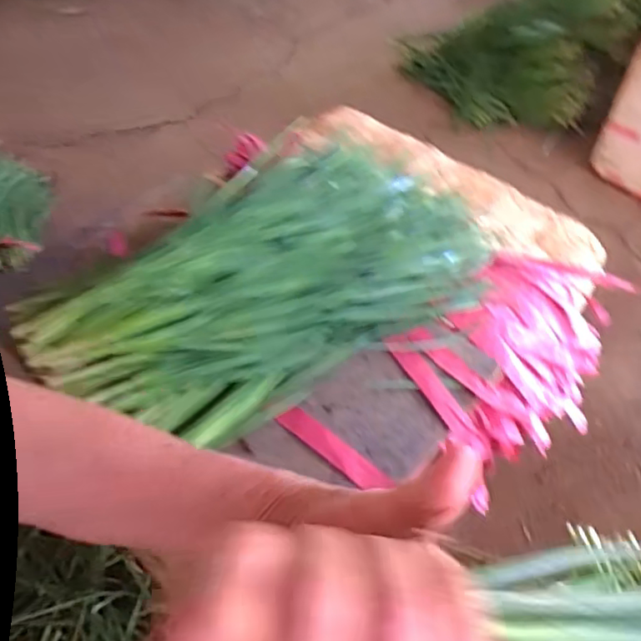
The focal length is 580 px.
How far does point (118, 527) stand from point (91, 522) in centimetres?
1.5

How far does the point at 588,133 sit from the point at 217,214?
993mm

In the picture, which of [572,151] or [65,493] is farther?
[572,151]

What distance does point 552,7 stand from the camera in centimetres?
126.4

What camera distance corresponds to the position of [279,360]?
1.534 feet

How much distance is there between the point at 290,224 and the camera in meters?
0.54

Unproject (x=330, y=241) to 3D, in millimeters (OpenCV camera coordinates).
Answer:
(9, -74, 546)

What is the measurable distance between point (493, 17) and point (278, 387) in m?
1.24

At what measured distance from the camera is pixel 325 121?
0.78m

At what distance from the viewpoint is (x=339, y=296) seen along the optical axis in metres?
0.51

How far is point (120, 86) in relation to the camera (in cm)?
152.5

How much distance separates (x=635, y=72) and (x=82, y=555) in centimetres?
115.4

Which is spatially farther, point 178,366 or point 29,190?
point 29,190

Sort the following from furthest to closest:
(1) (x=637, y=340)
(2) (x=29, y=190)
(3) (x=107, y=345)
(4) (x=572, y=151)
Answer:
(4) (x=572, y=151), (2) (x=29, y=190), (1) (x=637, y=340), (3) (x=107, y=345)

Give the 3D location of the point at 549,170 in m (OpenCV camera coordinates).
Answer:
(0.477, -0.312, 1.212)

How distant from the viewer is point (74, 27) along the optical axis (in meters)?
1.56

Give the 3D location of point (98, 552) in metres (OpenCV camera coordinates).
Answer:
(-0.256, 0.268, 0.668)

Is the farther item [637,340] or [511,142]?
[511,142]

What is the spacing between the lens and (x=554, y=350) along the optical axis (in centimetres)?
56.9

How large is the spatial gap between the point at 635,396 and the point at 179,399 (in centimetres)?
74.4

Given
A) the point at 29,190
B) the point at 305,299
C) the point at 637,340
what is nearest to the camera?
the point at 305,299

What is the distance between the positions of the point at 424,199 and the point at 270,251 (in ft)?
0.66

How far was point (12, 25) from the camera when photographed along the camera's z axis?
62.69 inches
